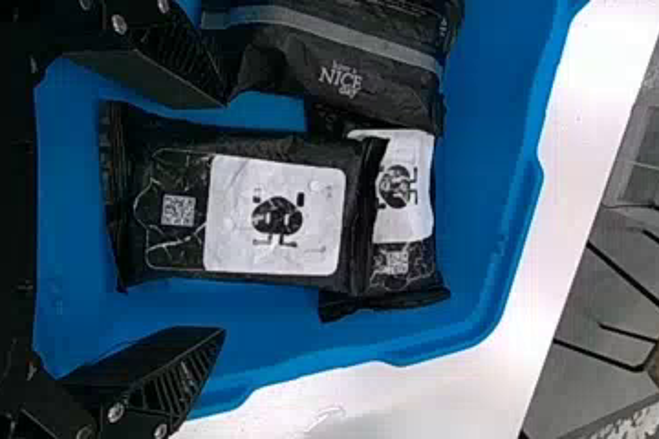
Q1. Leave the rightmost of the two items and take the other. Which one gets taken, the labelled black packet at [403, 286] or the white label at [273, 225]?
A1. the white label

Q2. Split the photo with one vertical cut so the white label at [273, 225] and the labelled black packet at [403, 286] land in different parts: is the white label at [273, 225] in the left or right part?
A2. left

